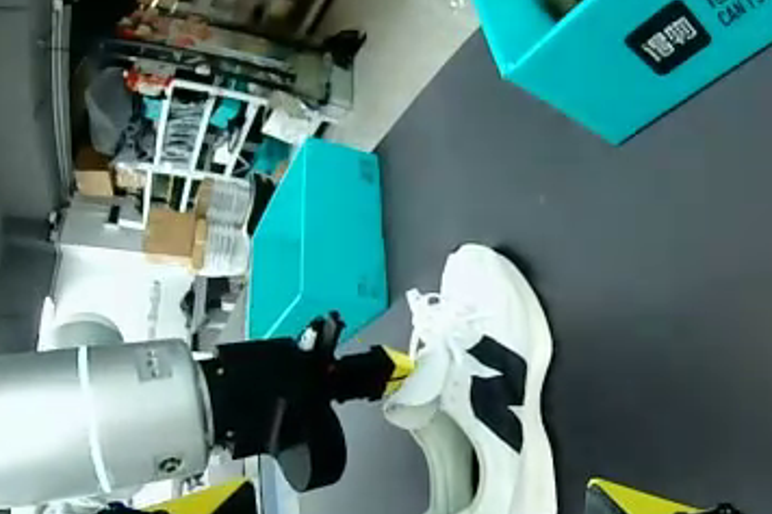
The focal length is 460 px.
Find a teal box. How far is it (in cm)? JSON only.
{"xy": [317, 241], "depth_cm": 65.2}
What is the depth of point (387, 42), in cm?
282.3
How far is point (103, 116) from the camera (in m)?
2.54
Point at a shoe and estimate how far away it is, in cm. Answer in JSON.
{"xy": [467, 404], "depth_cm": 38.3}
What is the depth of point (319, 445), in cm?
28.9
